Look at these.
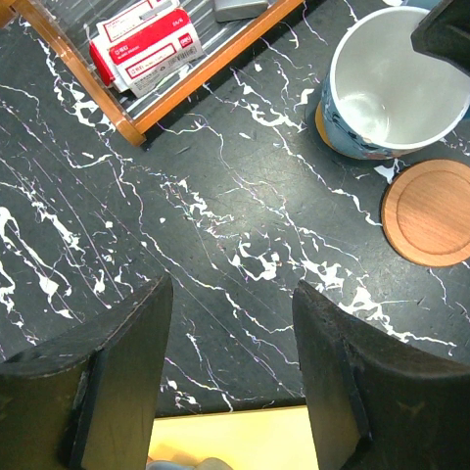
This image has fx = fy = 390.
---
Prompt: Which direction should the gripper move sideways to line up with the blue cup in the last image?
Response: right

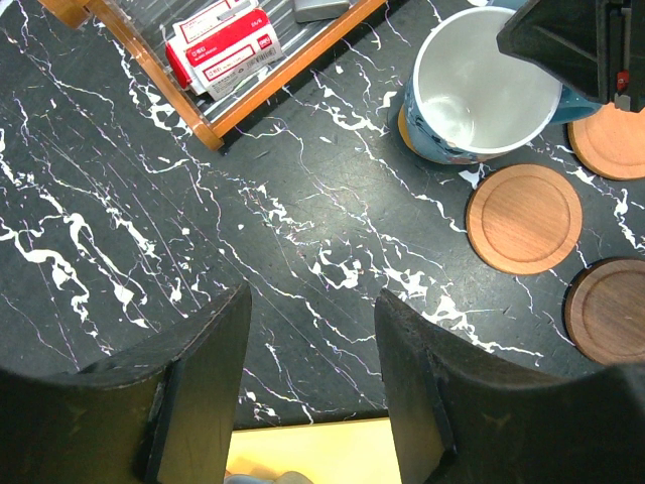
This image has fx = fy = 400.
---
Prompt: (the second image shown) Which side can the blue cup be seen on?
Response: right

